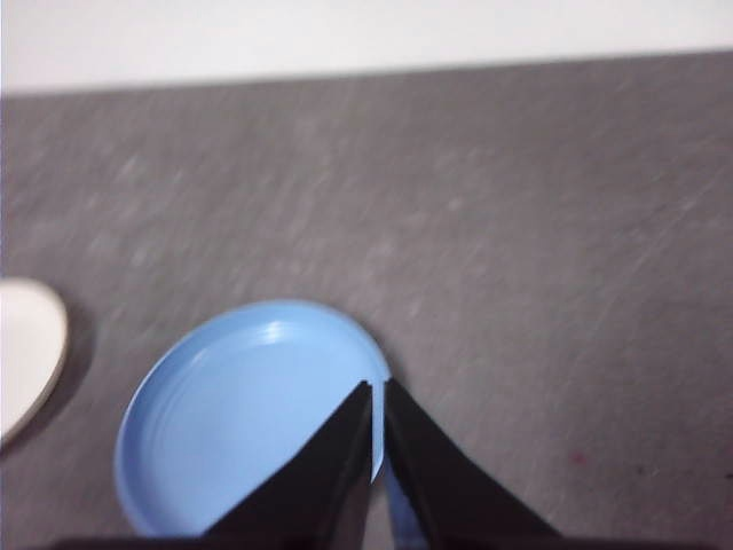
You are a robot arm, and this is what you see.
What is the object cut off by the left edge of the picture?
A white plate
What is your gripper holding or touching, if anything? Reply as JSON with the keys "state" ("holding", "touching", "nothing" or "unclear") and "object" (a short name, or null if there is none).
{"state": "holding", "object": "blue plate"}
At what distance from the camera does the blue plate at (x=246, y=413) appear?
It's about 39.0 centimetres away.
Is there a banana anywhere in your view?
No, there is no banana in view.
